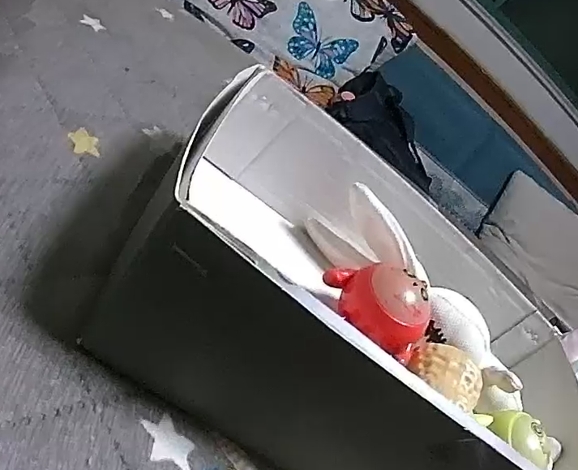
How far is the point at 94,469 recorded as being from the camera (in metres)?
0.171

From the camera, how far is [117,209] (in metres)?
0.277

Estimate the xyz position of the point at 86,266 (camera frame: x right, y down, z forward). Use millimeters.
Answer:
(-82, 11, 235)

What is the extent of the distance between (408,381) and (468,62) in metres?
2.271

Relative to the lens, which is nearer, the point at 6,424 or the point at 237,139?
the point at 6,424

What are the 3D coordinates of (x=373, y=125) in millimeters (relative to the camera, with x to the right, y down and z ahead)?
(218, -293, 1565)

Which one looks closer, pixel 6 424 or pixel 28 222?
pixel 6 424

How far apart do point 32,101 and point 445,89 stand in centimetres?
183.0

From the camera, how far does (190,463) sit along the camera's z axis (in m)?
0.198

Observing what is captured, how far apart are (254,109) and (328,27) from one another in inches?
54.55

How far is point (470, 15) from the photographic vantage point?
2.390 metres

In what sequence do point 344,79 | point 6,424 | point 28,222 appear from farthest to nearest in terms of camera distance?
point 344,79, point 28,222, point 6,424

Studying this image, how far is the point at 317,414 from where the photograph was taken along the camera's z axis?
202 millimetres

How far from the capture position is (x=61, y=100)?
1.028 ft

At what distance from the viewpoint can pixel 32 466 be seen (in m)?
0.158

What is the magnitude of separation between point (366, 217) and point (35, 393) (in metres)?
0.223

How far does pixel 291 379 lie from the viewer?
7.70 inches

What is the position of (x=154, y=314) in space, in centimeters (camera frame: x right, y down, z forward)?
(-4.3, 2.5, 19.0)

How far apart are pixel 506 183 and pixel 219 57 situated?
1.773 metres

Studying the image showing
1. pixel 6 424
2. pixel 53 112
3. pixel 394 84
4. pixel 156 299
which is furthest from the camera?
pixel 394 84

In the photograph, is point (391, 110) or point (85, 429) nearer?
point (85, 429)

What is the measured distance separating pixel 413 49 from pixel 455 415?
185.1 cm

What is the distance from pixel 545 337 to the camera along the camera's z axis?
0.402m
